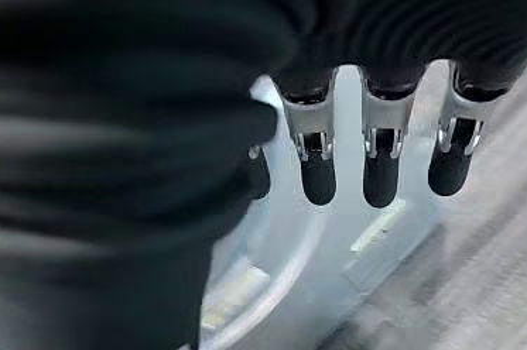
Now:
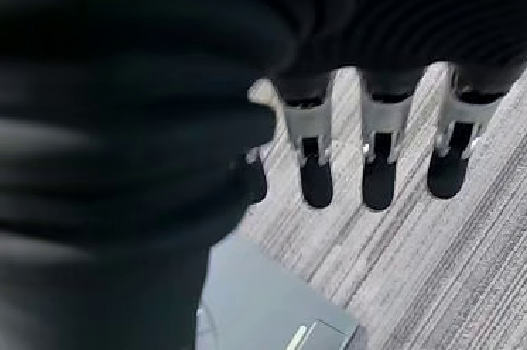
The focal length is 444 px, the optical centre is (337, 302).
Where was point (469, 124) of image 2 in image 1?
on the gripper
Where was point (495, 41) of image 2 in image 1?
on the gripper
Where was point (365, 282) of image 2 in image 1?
hidden
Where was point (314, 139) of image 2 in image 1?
on the gripper
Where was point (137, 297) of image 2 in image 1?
on the gripper
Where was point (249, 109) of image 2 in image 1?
on the gripper
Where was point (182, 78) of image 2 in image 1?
on the gripper
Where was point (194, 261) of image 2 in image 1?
on the gripper
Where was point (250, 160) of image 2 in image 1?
on the gripper
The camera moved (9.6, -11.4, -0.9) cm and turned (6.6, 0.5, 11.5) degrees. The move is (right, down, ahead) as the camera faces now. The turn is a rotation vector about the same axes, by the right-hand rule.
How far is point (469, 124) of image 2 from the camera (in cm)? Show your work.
Same point in image 1: it moves with the camera, so can't triangulate
Depth by eye ≈ 13.8 cm
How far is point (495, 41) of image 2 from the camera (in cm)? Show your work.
Same point in image 1: it moves with the camera, so can't triangulate
Depth by eye ≈ 8.4 cm
